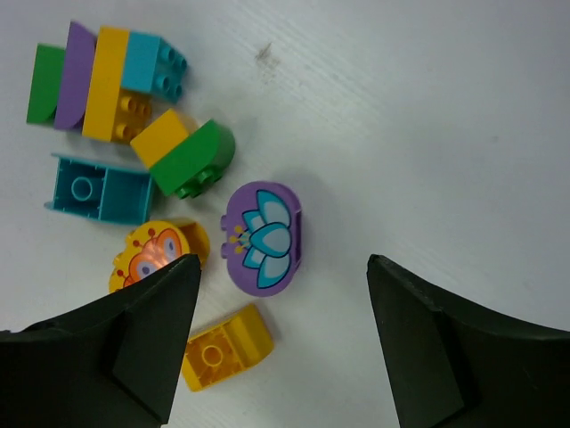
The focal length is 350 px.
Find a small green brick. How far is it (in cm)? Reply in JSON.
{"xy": [197, 162], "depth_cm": 19.2}
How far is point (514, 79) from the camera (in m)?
0.193
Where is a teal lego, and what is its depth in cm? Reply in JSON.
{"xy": [155, 69], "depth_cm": 19.4}
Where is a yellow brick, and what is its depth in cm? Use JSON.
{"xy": [173, 127], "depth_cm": 19.3}
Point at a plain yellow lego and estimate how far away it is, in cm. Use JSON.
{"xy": [234, 345], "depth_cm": 20.5}
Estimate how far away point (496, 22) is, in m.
0.193
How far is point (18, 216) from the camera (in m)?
0.248
